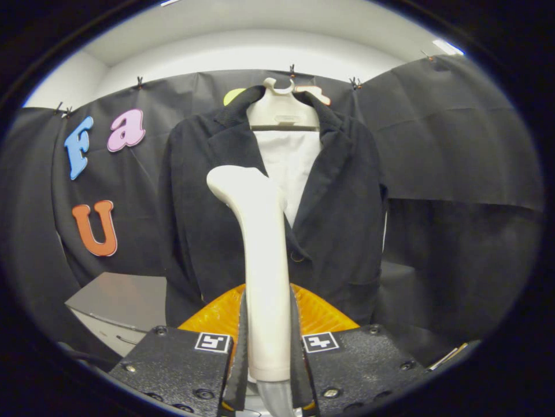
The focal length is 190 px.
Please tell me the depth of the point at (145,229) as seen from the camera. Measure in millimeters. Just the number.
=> 599
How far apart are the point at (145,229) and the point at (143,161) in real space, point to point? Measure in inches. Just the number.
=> 11.9
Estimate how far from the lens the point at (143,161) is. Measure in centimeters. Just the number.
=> 57.7
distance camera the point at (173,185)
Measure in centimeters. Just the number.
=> 26.5
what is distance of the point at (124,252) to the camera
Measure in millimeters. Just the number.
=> 573
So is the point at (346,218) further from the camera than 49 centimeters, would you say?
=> No
